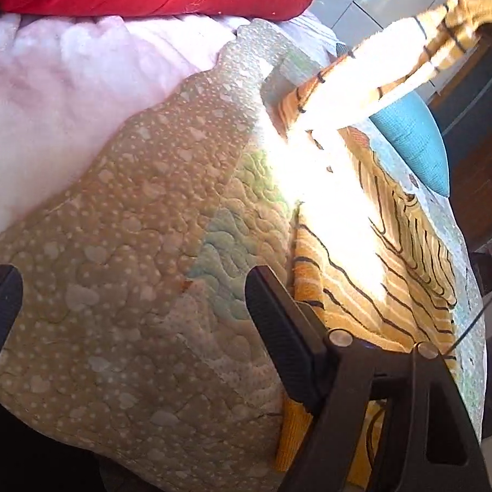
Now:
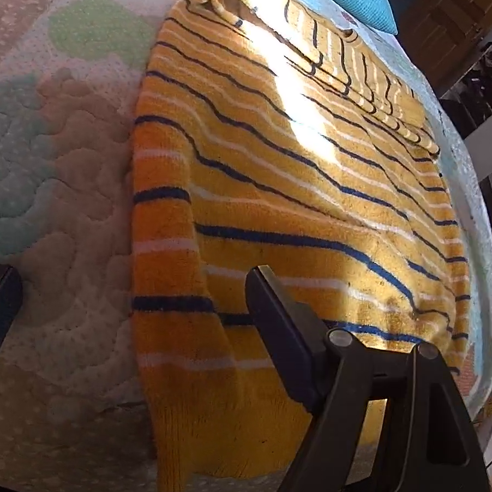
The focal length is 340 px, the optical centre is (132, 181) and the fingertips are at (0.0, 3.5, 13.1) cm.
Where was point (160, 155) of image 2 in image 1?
[313, 283]
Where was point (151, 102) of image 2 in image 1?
[305, 248]
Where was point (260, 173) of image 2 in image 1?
[345, 301]
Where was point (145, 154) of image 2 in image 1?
[304, 281]
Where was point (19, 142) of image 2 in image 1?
[241, 255]
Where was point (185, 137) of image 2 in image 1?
[320, 274]
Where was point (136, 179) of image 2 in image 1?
[298, 293]
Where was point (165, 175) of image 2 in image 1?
[315, 295]
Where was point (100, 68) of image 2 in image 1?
[273, 213]
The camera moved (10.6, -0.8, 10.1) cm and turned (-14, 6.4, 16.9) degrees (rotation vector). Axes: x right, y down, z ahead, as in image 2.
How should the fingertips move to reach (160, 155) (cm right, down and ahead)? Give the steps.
Same point in image 1: (313, 283)
Lens distortion: too large to triangulate
Depth ≈ 14.5 cm
Right of the camera = (x − centre x) × depth ÷ focal length = (160 − 132) × 14.5 ÷ 340 = 1.2 cm
Down from the camera = (y − centre y) × depth ÷ focal length = (155 − 181) × 14.5 ÷ 340 = -1.1 cm
From the fingertips = (right, down, depth) − fingertips = (1.2, -1.1, 14.5) − (0.0, 3.5, 13.1) = (1.2, -4.6, 1.4) cm
Between the fingers? no
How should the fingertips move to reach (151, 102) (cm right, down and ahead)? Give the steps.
Same point in image 1: (305, 248)
Lens distortion: too large to triangulate
Depth ≈ 16.8 cm
Right of the camera = (x − centre x) × depth ÷ focal length = (151 − 132) × 16.8 ÷ 340 = 0.9 cm
Down from the camera = (y − centre y) × depth ÷ focal length = (102 − 181) × 16.8 ÷ 340 = -3.9 cm
From the fingertips = (right, down, depth) − fingertips = (0.9, -3.9, 16.8) − (0.0, 3.5, 13.1) = (0.9, -7.4, 3.7) cm
Between the fingers? no
